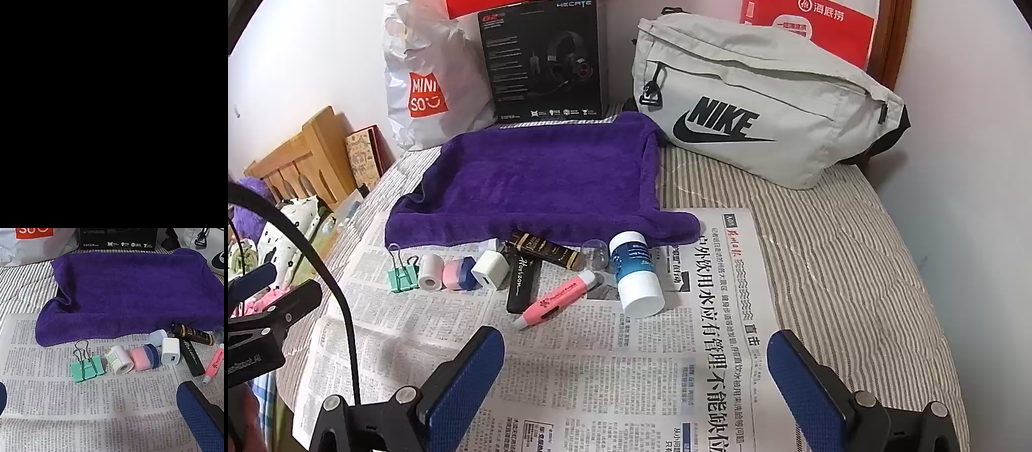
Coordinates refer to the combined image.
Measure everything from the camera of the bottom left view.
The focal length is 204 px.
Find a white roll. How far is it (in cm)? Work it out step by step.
Location: (121, 359)
Endpoints: (109, 366), (128, 354)
Size in pixels = √((128 - 109)² + (366 - 354)²) = 22 px
True size ≈ 2.9 cm
Distance from the camera = focal length × true size / size in pixels = 204 × 2.9 / 22 = 26.9 cm
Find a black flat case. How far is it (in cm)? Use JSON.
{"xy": [191, 356], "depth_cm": 27.0}
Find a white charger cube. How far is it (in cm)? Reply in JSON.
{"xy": [170, 351], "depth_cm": 26.1}
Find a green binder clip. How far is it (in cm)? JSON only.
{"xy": [87, 367], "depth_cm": 26.3}
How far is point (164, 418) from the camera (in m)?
0.21
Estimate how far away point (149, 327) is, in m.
0.30
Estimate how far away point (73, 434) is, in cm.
20.5
